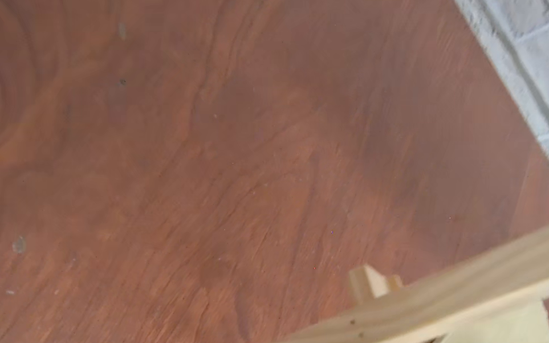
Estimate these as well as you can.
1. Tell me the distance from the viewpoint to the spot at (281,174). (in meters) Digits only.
0.258
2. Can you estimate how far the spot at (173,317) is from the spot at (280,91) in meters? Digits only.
0.151
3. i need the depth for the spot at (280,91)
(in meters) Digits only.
0.267
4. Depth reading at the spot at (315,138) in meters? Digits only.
0.278
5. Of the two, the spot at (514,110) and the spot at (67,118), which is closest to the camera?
spot at (67,118)
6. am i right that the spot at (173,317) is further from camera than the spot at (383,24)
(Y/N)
N
